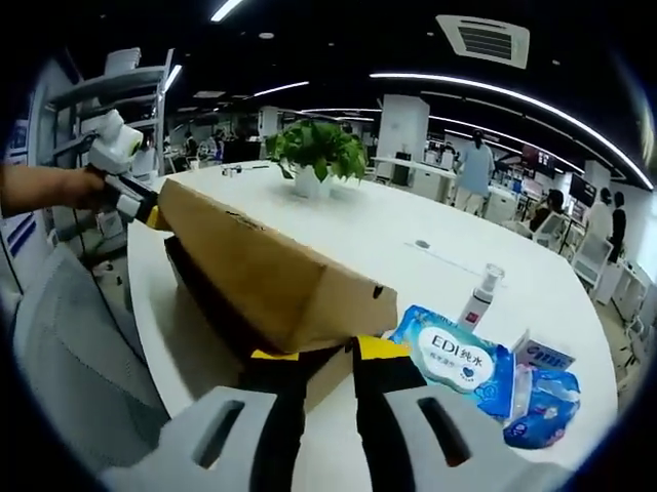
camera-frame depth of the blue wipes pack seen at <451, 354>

The camera is 0.6 feet from the blue wipes pack seen at <451, 354>.

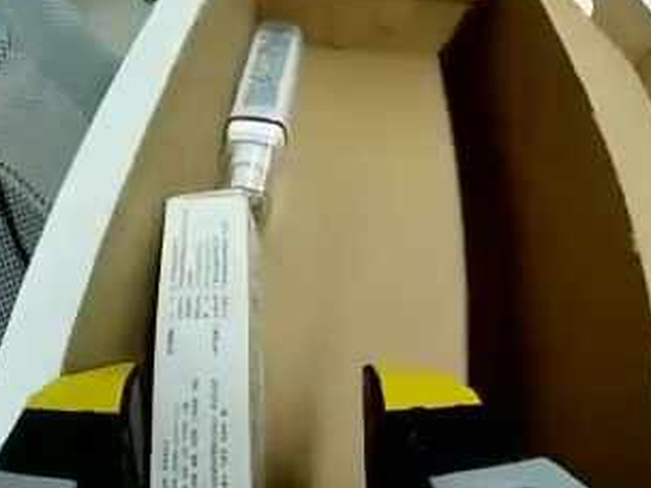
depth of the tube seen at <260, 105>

The camera is 0.7 feet from the tube seen at <260, 105>.

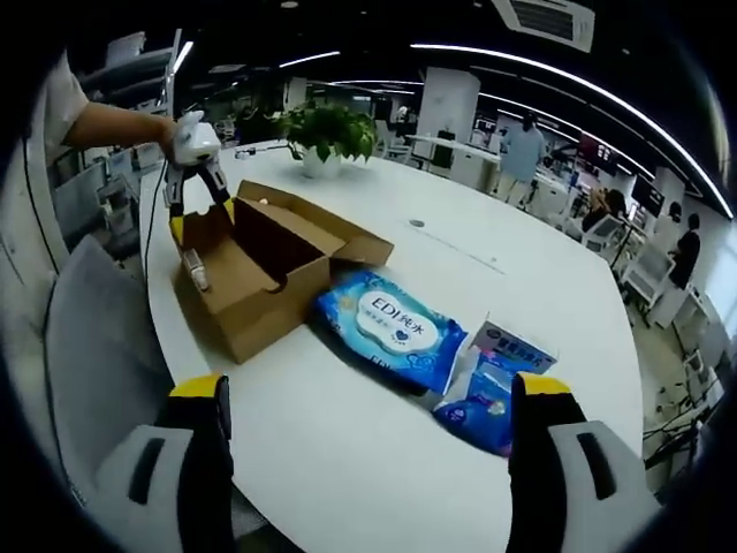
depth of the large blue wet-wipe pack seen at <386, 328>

The camera is 0.9 feet from the large blue wet-wipe pack seen at <386, 328>.

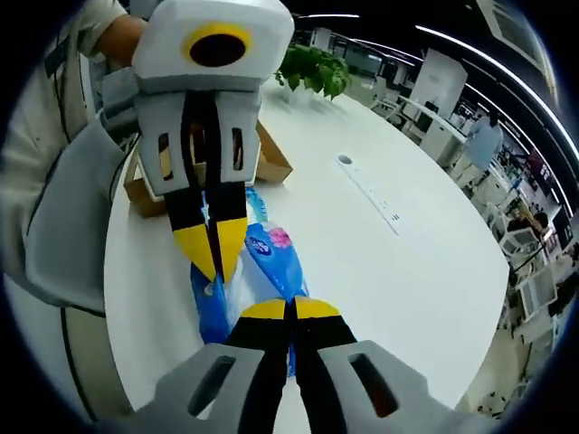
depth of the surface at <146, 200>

The camera is 0.8 feet from the surface at <146, 200>.

